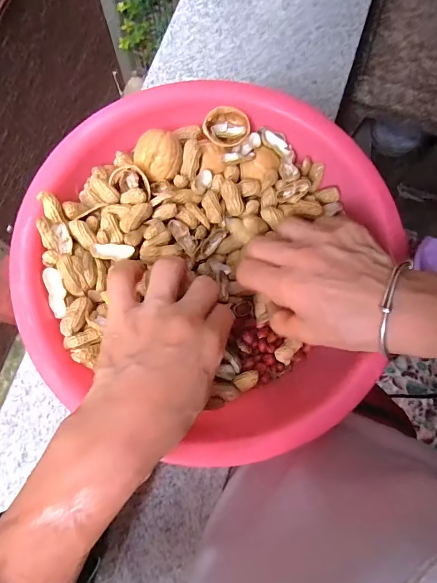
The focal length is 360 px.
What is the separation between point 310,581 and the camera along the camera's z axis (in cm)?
15.4

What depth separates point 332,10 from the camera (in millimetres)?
389

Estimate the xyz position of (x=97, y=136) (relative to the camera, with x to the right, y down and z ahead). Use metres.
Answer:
(-0.092, -0.118, 0.273)

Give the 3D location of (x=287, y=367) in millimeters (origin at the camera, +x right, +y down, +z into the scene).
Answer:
(56, 62, 293)

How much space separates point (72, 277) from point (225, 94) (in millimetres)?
183

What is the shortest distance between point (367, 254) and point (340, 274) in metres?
0.02

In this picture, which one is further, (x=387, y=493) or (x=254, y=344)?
(x=254, y=344)

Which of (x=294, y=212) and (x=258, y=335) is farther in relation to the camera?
(x=258, y=335)

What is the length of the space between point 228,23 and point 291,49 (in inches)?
2.83

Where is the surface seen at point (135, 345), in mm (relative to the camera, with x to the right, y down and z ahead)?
(-47, 31, 203)

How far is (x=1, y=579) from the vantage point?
167 millimetres

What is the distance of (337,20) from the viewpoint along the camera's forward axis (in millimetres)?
386

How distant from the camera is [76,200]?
27.0cm

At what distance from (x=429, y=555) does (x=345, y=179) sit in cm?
23.0

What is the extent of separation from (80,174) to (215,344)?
6.65 inches

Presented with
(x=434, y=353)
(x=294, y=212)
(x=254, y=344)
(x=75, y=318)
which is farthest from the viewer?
(x=254, y=344)

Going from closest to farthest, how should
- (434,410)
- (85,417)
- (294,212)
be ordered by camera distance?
(85,417) < (294,212) < (434,410)

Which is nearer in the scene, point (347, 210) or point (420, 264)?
point (347, 210)

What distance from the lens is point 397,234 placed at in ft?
0.84

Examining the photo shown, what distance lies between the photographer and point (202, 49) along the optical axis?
0.38 metres

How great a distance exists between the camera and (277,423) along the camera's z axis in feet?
0.79

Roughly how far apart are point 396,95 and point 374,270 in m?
0.48

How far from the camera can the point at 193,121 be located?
0.29m
